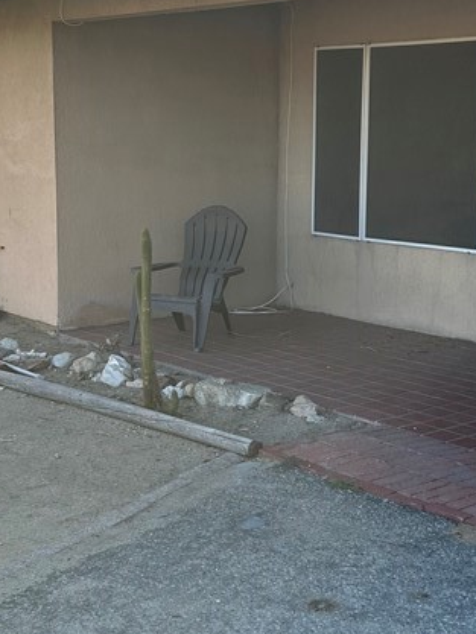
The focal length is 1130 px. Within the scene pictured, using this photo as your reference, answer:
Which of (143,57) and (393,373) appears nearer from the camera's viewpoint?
(393,373)

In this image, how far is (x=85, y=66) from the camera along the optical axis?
812 cm

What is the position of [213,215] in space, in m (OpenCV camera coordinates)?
(-0.17, -0.73, 8.16)

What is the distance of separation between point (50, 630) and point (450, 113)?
4.98 m

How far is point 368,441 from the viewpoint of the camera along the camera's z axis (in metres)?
5.56

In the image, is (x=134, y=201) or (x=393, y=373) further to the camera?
(x=134, y=201)

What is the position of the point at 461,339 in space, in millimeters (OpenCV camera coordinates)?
(1550, 157, 7797)

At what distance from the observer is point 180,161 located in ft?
28.5

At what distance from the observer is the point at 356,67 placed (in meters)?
8.36

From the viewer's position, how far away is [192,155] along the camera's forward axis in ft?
28.6

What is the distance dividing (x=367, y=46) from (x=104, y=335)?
2833 mm

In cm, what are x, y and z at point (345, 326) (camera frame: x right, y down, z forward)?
(82, 7, 850)

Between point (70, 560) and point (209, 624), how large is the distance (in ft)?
2.74

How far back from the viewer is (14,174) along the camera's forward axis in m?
8.60

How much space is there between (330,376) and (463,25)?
254 cm

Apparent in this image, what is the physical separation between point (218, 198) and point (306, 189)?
704mm

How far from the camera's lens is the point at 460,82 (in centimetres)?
755

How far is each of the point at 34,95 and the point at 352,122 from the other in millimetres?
2338

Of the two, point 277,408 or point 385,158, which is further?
point 385,158

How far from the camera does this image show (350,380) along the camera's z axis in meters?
6.77

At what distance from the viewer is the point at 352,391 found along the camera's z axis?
21.4 ft
